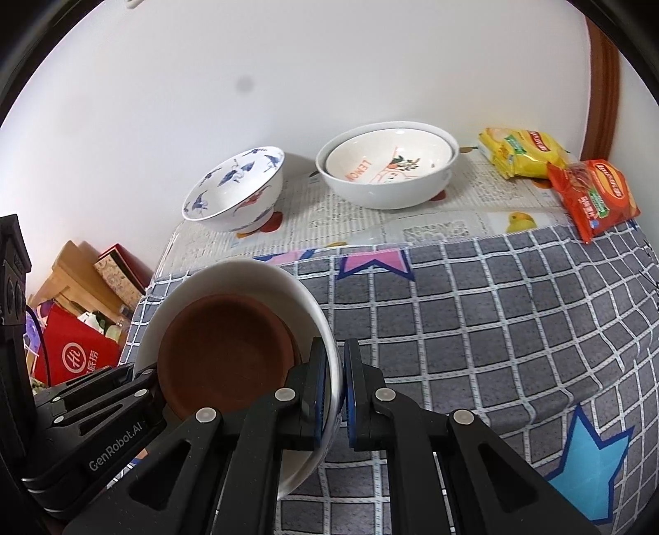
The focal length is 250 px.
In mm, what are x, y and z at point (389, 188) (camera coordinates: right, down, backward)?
(59, -99, -257)

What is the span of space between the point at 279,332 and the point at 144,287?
2.519 feet

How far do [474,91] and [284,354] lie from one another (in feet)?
1.59

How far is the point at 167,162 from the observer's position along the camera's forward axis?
0.39 meters

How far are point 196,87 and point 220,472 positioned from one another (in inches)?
19.34

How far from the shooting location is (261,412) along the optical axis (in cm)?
6.8

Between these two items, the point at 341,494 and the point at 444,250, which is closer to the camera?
the point at 341,494

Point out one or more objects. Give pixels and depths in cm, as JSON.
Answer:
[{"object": "checked cloth", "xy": [494, 308], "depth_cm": 21.1}, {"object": "brown dish", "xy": [222, 354], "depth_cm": 12.2}]

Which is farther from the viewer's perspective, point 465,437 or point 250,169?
point 250,169

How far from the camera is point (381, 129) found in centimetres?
36.3

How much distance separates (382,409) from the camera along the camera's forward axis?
7.3 cm

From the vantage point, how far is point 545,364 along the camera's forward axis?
0.16m

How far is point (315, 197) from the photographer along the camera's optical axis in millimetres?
389

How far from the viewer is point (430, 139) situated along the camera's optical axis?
0.32m

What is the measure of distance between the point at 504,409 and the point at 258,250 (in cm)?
34.6

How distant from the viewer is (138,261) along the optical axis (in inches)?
23.62

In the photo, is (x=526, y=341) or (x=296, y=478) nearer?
(x=296, y=478)

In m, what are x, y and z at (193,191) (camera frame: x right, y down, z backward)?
(-0.242, -0.153, -0.367)
